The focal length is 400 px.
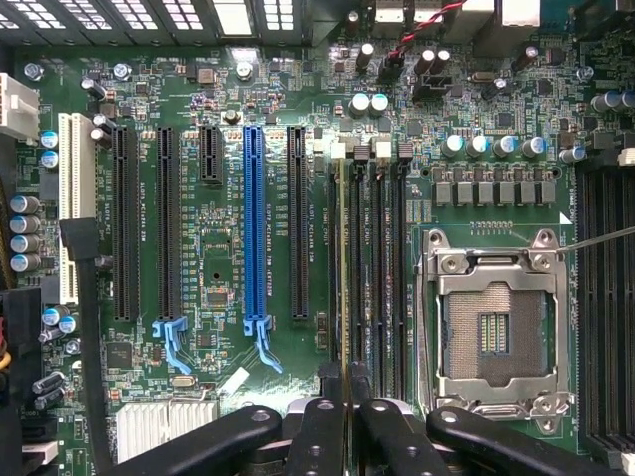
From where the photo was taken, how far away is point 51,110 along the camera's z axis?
0.624ft

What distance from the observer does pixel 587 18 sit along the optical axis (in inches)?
7.60

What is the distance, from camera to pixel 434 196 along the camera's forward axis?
0.636 feet

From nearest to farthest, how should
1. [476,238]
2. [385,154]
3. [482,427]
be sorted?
[482,427], [385,154], [476,238]

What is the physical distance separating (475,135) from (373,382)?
0.133 m

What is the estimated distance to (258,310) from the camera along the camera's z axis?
183mm

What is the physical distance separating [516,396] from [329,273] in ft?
0.362

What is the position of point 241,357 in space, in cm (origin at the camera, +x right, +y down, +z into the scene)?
(-3.7, 5.8, 19.1)

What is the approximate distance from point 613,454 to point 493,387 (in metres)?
0.058

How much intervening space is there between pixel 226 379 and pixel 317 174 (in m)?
0.110

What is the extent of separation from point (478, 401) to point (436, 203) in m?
0.100

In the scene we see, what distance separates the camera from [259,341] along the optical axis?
17.8 centimetres

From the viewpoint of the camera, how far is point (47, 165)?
182 millimetres

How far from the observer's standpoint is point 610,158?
18.0 centimetres

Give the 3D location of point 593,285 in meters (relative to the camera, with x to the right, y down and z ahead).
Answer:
(0.140, 0.024, 0.197)

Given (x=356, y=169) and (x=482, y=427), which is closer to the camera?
(x=482, y=427)

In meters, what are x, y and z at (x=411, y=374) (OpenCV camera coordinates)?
(0.046, 0.067, 0.193)

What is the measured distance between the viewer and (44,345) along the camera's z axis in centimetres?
18.8

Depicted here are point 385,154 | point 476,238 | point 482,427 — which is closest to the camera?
point 482,427

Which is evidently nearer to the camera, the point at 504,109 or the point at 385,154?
the point at 385,154

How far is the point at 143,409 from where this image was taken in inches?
7.20

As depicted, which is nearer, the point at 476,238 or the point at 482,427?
the point at 482,427

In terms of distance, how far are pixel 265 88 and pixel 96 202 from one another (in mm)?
100
